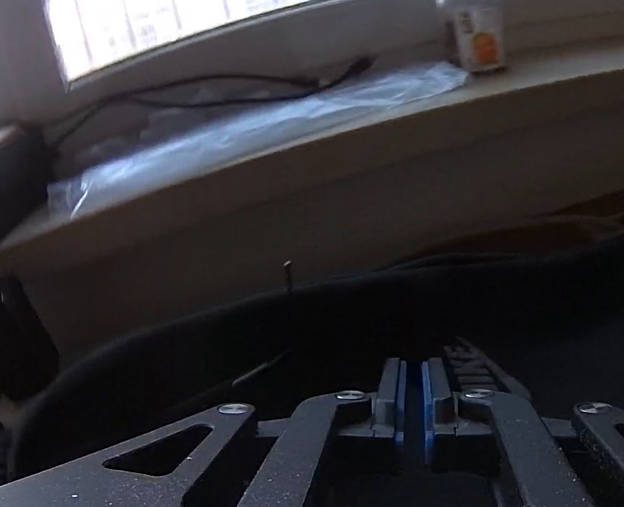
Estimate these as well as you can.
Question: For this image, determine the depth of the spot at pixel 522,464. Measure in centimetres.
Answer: Close to 7.2 cm.

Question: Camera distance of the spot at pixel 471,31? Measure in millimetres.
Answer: It's roughly 330 mm from the lens.

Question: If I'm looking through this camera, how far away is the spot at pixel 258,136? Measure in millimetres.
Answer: I'd estimate 300 mm.

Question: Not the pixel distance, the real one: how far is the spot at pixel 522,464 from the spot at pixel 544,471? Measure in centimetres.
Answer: approx 0.4 cm

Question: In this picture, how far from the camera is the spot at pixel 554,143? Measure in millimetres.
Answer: Somewhere near 346 mm.

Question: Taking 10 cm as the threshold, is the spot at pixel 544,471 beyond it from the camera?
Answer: Nope.

